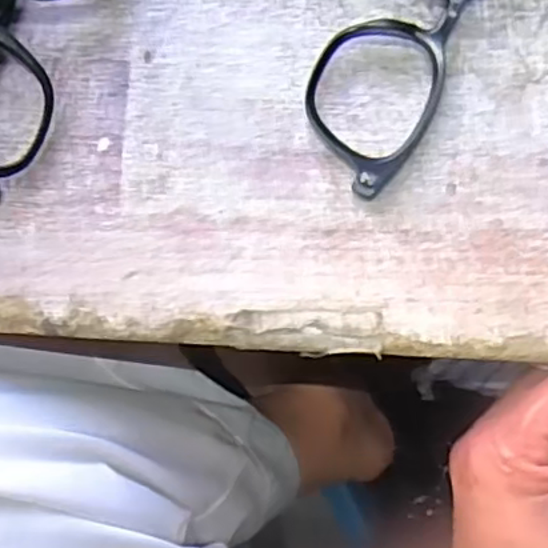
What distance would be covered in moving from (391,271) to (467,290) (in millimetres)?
28

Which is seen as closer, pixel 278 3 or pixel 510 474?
pixel 510 474

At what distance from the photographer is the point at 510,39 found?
0.954ft

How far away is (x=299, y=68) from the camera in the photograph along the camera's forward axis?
0.965 ft

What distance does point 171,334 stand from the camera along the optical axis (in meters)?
0.28

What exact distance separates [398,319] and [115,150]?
12.5cm

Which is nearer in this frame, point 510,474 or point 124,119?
point 510,474

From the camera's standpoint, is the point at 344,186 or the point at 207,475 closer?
the point at 344,186

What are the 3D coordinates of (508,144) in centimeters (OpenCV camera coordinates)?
(8.7, -4.8, 28.6)

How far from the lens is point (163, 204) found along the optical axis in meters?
0.29

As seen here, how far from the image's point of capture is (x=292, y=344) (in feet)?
0.93

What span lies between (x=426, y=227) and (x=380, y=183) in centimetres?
2.3

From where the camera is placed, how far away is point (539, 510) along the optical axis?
0.849 ft

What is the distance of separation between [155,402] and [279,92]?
0.524 feet

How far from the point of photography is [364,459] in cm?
52.7

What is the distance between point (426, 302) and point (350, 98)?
3.24 inches

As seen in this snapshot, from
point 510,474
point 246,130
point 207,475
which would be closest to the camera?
point 510,474

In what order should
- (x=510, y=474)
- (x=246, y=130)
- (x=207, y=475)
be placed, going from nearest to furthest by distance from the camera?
(x=510, y=474) → (x=246, y=130) → (x=207, y=475)

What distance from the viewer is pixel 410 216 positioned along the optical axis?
0.934ft

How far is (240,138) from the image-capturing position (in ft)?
0.96

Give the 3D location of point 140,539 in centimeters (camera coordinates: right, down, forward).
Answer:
(-5.3, 10.6, 30.6)

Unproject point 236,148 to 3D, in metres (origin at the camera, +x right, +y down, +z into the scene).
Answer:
(-0.014, -0.048, 0.292)

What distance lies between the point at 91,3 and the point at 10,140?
6.3 centimetres
